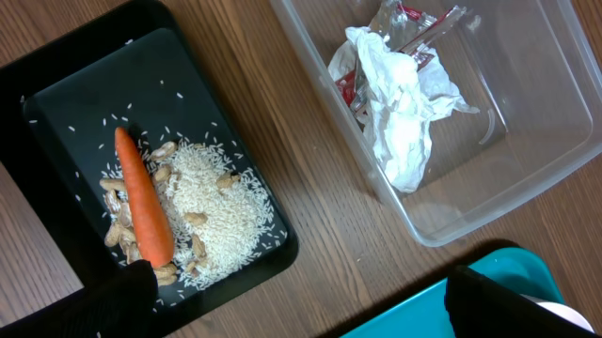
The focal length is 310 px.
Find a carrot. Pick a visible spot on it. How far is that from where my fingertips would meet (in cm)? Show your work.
Where the fingertips would meet: at (299, 278), depth ≈ 9.5 cm
Carrot: at (149, 220), depth ≈ 28.1 cm
Ahead = object depth − fingertip depth = 28.1 − 9.5 = 18.6 cm
Right of the fingertips ≈ -14.1 cm
Down from the fingertips ≈ 1.3 cm
Total distance = √(ahead² + right² + down²) = √(18.6² + (-14.1)² + 1.3²) = 23.4 cm
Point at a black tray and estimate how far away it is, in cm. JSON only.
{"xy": [73, 84], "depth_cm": 29.1}
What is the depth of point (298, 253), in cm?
32.0
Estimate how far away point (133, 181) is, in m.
0.282
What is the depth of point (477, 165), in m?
0.329
